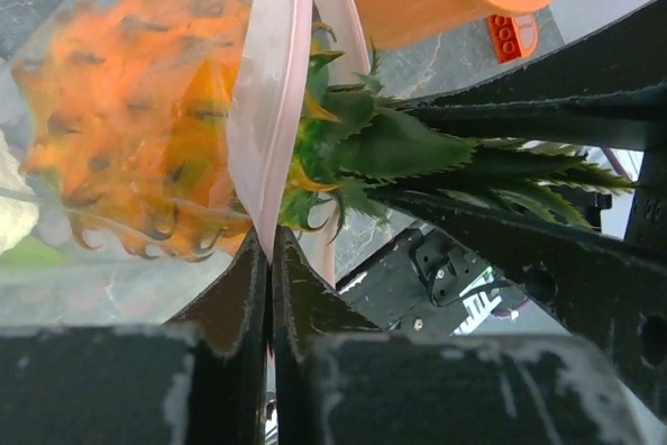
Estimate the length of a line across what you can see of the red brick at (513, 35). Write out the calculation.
Real size ≈ 5.4 cm
Opposite edges: (493, 41), (538, 28)
Size in the image = √((538 - 493)² + (41 - 28)²) = 47 px
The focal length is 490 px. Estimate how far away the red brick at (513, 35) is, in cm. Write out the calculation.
Distance = focal length · real size / size in the image = 490 · 5.4 / 47 = 56.3 cm
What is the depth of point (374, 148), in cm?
14.7
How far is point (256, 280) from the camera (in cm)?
10.1
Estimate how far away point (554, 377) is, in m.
0.031
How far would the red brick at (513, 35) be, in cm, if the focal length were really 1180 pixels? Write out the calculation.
Distance = focal length · real size / size in the image = 1180 · 5.4 / 47 = 135.6 cm
